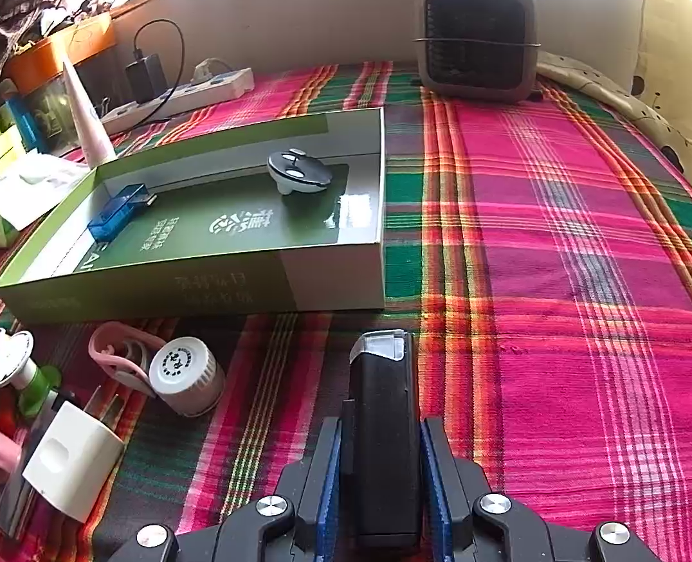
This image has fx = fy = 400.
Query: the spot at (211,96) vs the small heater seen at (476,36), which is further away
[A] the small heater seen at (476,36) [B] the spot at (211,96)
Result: [B]
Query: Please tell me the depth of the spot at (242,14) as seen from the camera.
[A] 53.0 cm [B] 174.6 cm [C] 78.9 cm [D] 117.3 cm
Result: [A]
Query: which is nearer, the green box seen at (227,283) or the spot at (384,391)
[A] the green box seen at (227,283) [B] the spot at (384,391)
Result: [B]
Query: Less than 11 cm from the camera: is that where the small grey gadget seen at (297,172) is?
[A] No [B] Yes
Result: [A]
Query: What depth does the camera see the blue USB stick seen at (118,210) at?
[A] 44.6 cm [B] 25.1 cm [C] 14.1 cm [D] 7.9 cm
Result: [B]
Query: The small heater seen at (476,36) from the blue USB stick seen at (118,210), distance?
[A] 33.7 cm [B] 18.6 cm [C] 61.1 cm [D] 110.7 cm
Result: [A]
